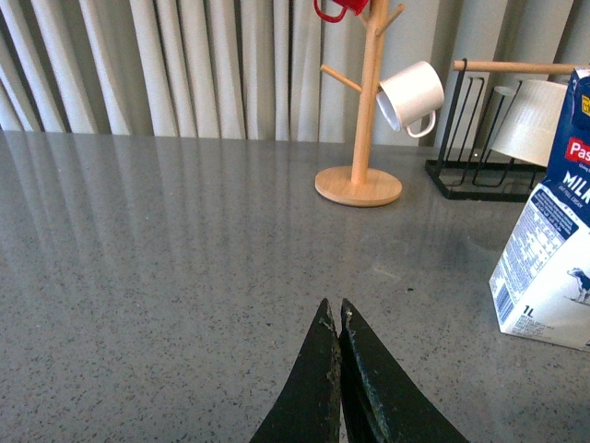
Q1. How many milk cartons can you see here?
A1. One

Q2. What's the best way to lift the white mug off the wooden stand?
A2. Hold it gently and slide its handle off the peg

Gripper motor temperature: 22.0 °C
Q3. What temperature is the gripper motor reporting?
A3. The gripper motor is reporting 22.0 °C.

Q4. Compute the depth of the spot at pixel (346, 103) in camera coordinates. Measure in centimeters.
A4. 71.6

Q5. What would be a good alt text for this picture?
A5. A speckled grey tabletop with mugs on a wooden stand, a black rack and a milk carton, in front of a pale curtain.

